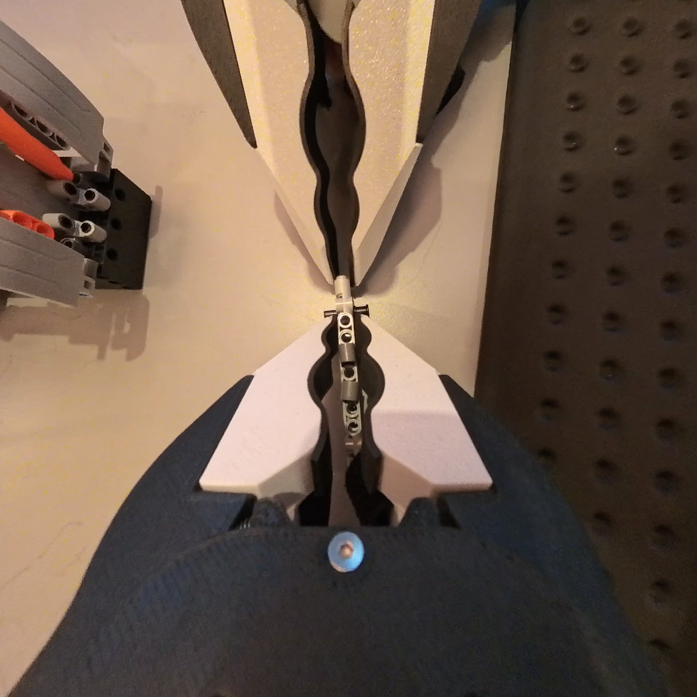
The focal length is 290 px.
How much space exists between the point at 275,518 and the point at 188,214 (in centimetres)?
17.8

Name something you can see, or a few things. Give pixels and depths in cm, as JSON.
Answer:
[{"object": "slim grey beam assembly", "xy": [347, 373], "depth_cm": 13.3}, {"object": "white table", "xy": [188, 377], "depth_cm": 16.0}, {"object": "black studded mat", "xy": [603, 301], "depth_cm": 13.2}, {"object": "light grey cross connector", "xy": [346, 307], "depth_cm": 13.8}]

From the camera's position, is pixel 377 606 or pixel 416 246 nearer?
pixel 377 606

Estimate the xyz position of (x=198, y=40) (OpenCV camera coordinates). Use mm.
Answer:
(-49, -100, 95)

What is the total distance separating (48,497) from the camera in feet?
0.511

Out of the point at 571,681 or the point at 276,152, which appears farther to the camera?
the point at 276,152

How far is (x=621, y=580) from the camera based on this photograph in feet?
0.389

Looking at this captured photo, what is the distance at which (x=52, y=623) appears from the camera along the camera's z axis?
14.8 centimetres

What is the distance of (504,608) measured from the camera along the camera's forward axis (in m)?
0.043

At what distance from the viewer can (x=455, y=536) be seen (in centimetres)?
5.1

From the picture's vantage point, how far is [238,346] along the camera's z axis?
0.526 feet

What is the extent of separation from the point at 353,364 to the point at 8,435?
19.5 cm

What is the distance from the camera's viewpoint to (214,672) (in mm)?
38

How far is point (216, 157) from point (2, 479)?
0.214m

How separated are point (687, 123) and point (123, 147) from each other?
30.0 cm

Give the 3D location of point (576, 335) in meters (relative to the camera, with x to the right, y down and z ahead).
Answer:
(0.102, -0.006, 0.132)

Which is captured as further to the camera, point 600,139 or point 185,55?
point 185,55

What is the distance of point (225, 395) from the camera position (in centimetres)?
8.7
